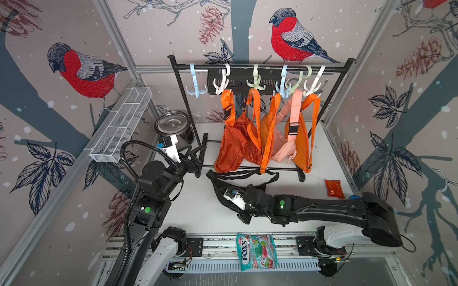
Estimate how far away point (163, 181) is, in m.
0.47
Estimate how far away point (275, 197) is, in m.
0.60
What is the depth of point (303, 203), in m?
0.52
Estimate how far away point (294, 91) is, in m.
0.70
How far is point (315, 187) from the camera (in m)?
0.92
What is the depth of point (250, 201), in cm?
55.1
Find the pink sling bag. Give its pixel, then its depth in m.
(284, 150), 0.857 m
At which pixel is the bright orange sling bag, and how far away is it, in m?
(304, 142), 0.895 m
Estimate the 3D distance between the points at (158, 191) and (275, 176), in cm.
66.0
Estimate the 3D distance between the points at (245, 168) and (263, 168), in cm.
13.8
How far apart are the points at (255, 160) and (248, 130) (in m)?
0.21
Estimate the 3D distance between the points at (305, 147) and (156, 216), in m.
0.73
